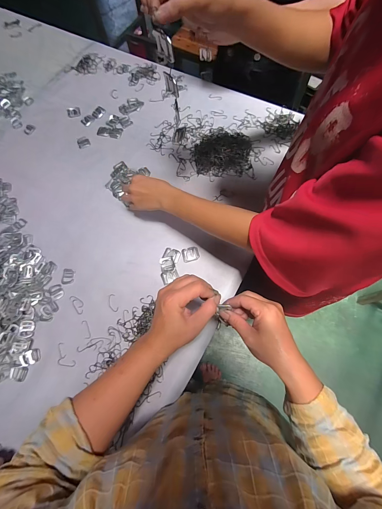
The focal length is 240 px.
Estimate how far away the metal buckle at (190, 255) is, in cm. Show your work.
Edges: (182, 257), (199, 252)
Real span ≈ 3.8 cm
Span in pixels = √((199 - 182)² + (257 - 252)²) = 18 px
Distance = focal length × real span / span in pixels = 240 × 3.8 / 18 = 50.7 cm
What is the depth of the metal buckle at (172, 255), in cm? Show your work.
Edges: (164, 252), (180, 258)
Real span ≈ 3.6 cm
Span in pixels = √((180 - 164)² + (258 - 252)²) = 17 px
Distance = focal length × real span / span in pixels = 240 × 3.6 / 17 = 50.8 cm
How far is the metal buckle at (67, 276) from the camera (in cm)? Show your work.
Edges: (66, 268), (66, 284)
Real span ≈ 3.5 cm
Span in pixels = 284 - 268 = 16 px
Distance = focal length × real span / span in pixels = 240 × 3.5 / 16 = 52.5 cm
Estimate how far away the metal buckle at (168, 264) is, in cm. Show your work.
Edges: (167, 256), (167, 271)
Real span ≈ 3.2 cm
Span in pixels = 271 - 256 = 15 px
Distance = focal length × real span / span in pixels = 240 × 3.2 / 15 = 51.2 cm
